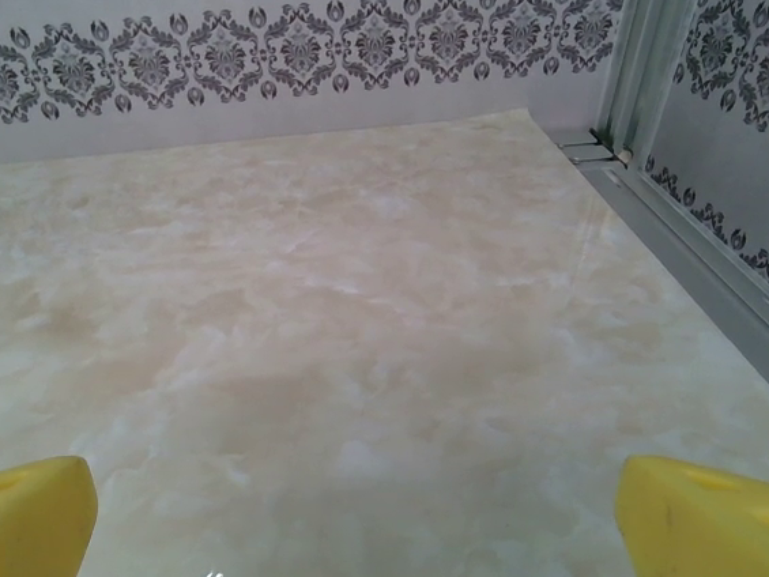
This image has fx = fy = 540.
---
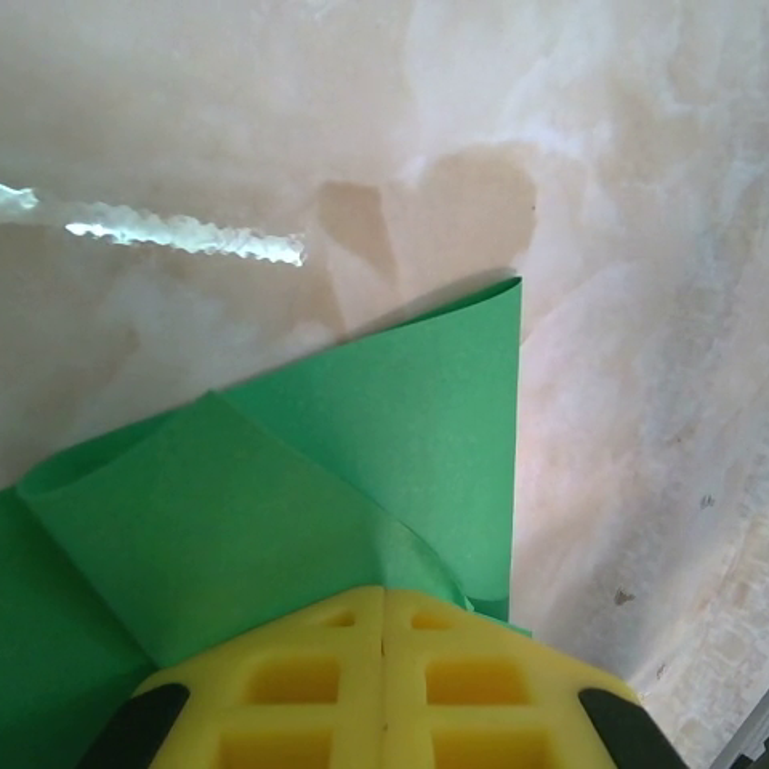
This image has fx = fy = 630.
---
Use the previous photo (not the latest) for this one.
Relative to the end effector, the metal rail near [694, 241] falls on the right.
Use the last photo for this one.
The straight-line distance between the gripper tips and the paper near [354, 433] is 3.3 cm.
